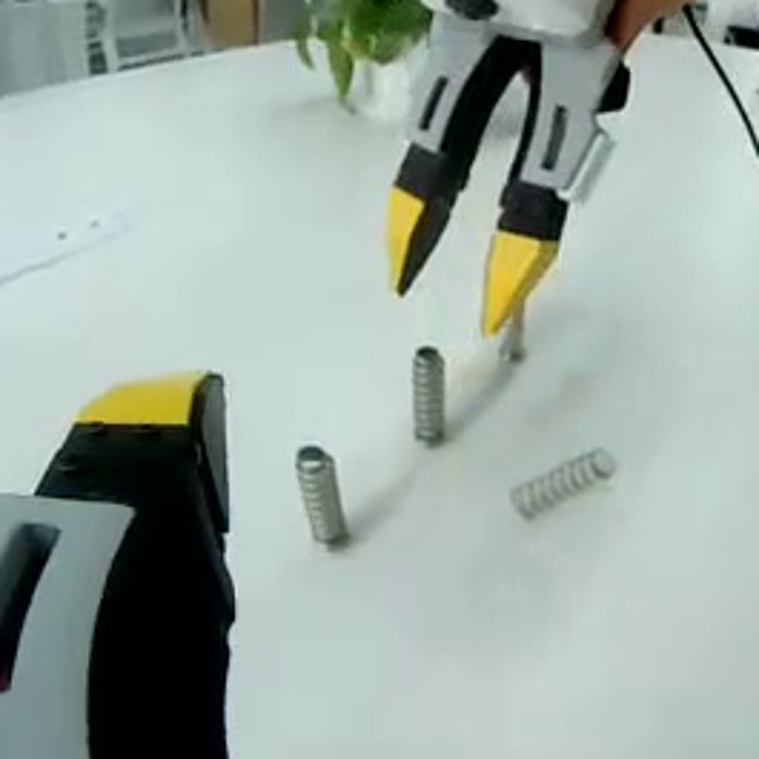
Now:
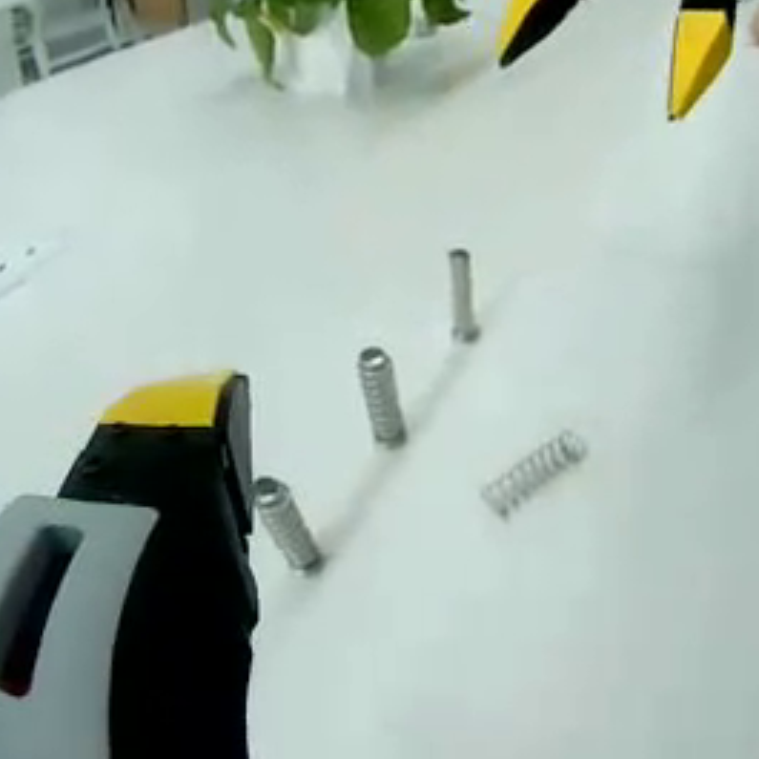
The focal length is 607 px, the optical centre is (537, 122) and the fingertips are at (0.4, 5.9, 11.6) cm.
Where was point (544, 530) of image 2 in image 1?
[568, 538]
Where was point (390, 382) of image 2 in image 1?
[440, 383]
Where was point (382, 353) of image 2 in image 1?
[437, 354]
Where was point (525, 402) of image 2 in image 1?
[563, 420]
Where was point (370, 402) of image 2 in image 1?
[418, 399]
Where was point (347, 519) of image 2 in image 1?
[379, 506]
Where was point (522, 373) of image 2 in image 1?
[563, 395]
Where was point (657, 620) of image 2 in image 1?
[666, 627]
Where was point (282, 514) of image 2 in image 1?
[321, 482]
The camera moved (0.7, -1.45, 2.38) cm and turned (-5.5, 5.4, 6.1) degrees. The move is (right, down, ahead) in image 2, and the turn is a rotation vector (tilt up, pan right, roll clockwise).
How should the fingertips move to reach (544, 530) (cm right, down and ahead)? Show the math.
Match in image 1: (568, 538)
Lens distortion: noticeable, but triangulation still works here
Corrected for the turn = (568, 538) rotated by (5.5, -5.4, -6.1) degrees = (549, 454)
Shift in y = 454 - 530 = -76 px
Pixels from centre = 454 - 122 = 332 px
Depth = (focal length * move down - pixels from centre * move ahead) / shift = (607 * (-1.45) - 332 * 2.38) / (-76) = (-880.15 - 790.16) / (-76) = -1670.31 / (-76) = 22.0 cm
Right of the camera ≈ 0.3 cm
Down from the camera ≈ 17.8 cm
Offset = (right, down, depth) - fingertips = (0.3, 17.8, 22.0) - (0.4, 5.9, 11.6) = (-0.1, 11.9, 10.4) cm
If I closed now, would that point be between the fingertips? no
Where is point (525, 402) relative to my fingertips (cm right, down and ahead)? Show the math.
Match in image 1: (563, 420)
Lens distortion: too large to triangulate
Depth ≈ 29.2 cm
Right of the camera ≈ -0.6 cm
Down from the camera ≈ 14.6 cm
Offset = (right, down, depth) - fingertips = (-0.6, 14.6, 29.2) - (0.4, 5.9, 11.6) = (-1.0, 8.7, 17.6) cm
If I closed now, would that point be between the fingertips? no
